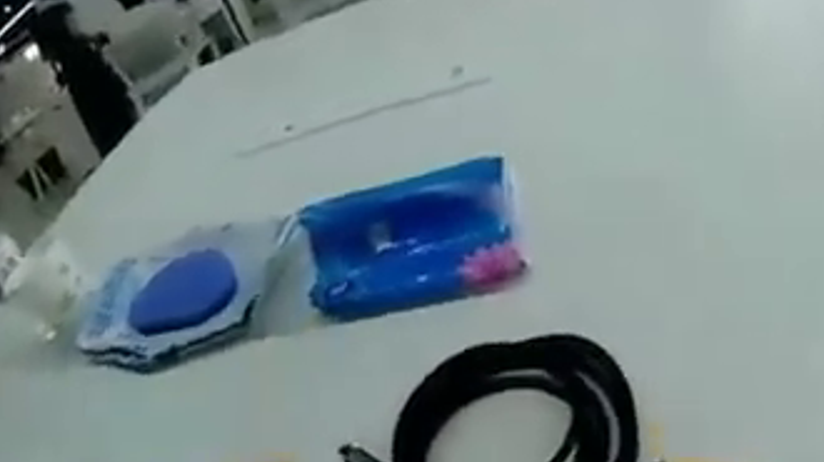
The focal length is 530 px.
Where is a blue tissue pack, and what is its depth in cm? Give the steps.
Pixel: (428, 238)
Edge pixels: (315, 262), (515, 217)
Size in pixels = √((515 - 315)² + (262 - 217)²) = 205 px
Real size ≈ 12.3 cm
Depth = focal length × real size / size in pixels = 530 × 12.3 / 205 = 31.8 cm
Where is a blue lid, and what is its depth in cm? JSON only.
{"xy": [191, 293], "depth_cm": 35.0}
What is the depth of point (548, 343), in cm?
23.5
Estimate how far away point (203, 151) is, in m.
0.61
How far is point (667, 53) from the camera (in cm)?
44.1
